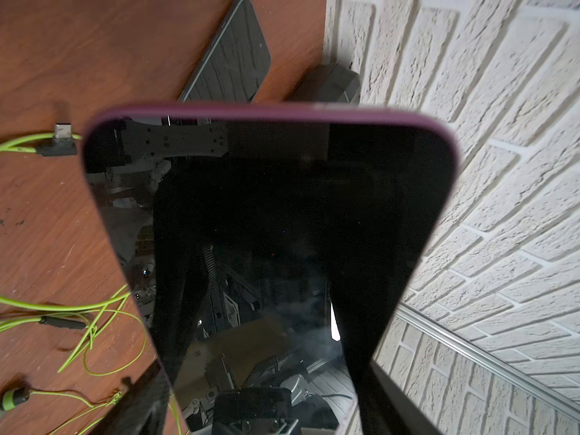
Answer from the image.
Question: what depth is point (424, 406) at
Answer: It's about 70 cm away.

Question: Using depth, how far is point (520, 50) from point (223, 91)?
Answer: It's about 32 cm.

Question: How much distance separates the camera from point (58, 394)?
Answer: 20 cm.

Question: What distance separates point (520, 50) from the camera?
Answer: It's roughly 30 cm from the lens.

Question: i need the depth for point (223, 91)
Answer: 24 cm or so.

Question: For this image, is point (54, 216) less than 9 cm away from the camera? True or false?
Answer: false

